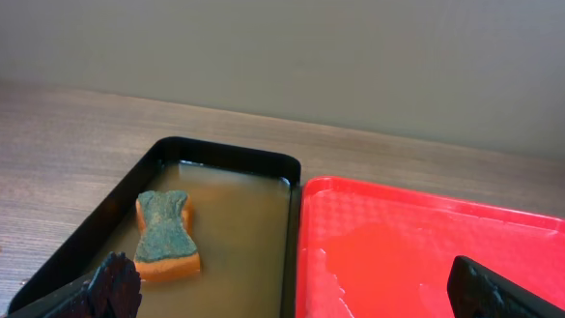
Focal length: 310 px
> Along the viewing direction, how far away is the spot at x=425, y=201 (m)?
0.427 meters
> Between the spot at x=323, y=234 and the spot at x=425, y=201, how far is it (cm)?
17.2 centimeters
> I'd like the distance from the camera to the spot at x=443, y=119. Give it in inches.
24.8 inches
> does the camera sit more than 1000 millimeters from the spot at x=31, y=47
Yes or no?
No
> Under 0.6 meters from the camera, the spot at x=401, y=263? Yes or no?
Yes
